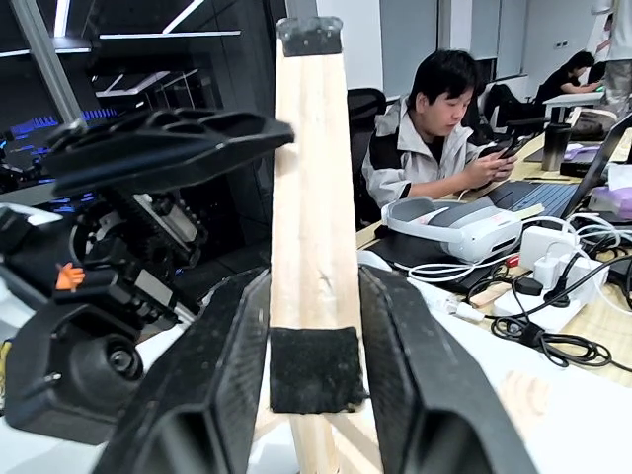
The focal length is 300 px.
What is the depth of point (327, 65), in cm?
12.9
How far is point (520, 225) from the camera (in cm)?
60.3
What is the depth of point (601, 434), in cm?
31.9
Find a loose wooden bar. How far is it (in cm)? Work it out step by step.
Location: (307, 179)
Endpoints: (272, 245), (355, 245)
Apparent span = 355 − 272 = 83 px
Physical span ≈ 2.9 cm
Distance from the camera = focal length × physical span / apparent span = 300 × 2.9 / 83 = 10.5 cm
